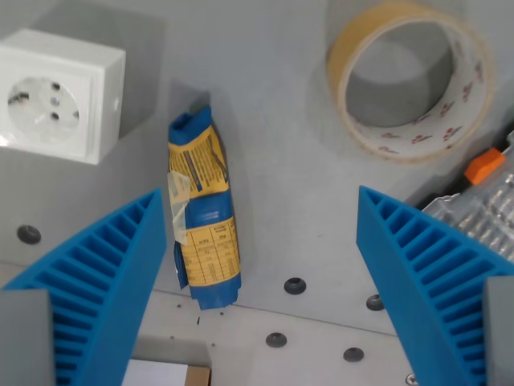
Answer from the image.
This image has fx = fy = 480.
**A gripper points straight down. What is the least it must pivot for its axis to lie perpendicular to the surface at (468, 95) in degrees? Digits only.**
88

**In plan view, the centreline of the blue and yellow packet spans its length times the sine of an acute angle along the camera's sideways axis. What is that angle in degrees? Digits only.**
5

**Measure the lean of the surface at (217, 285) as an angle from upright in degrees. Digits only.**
81

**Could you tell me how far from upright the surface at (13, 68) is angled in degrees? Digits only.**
85

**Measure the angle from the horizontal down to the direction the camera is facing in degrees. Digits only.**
63

